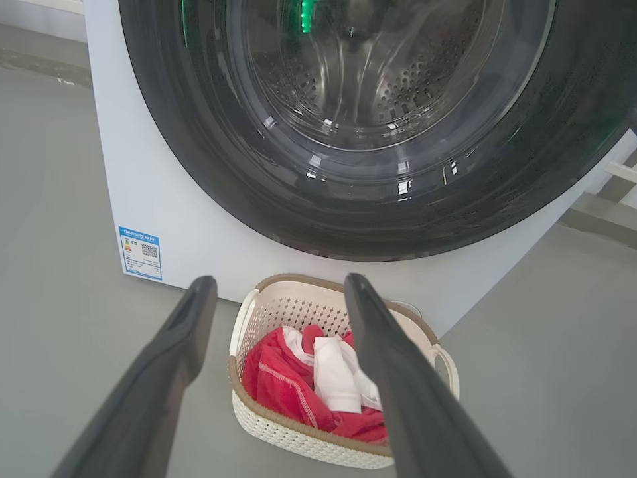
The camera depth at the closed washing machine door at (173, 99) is thirty-eight centimetres.
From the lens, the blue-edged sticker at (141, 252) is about fifty-nine centimetres away.
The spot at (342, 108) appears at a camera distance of forty-four centimetres.
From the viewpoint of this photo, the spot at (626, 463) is sixty-five centimetres away.
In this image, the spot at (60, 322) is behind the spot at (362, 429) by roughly eight centimetres.
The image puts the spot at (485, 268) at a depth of fifty-one centimetres.
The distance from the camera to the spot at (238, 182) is forty-three centimetres.
